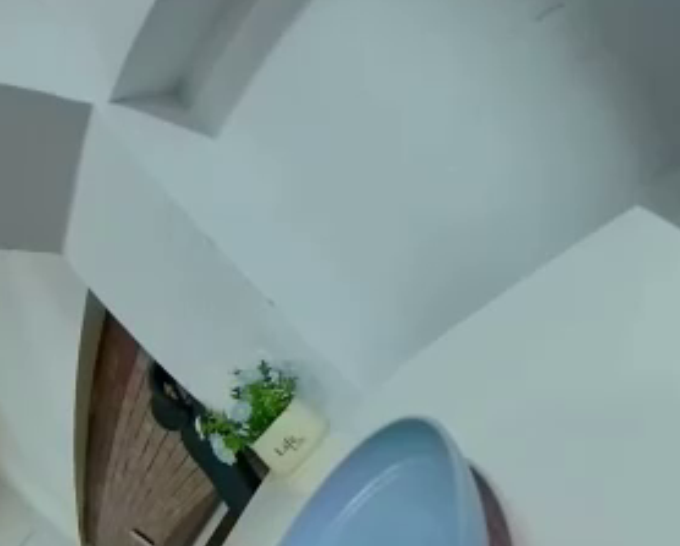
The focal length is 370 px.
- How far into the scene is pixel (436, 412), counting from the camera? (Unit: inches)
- It's about 12.7 inches away.
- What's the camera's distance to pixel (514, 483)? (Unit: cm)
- Approximately 16.2 centimetres.
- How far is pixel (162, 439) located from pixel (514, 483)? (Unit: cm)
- Close to 168.5 centimetres.
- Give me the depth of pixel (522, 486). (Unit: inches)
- Pixel (522, 486) sits about 6.1 inches away.
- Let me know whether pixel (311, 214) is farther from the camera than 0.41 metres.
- Yes.
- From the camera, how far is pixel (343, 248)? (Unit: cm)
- It's roughly 77.2 centimetres from the lens.
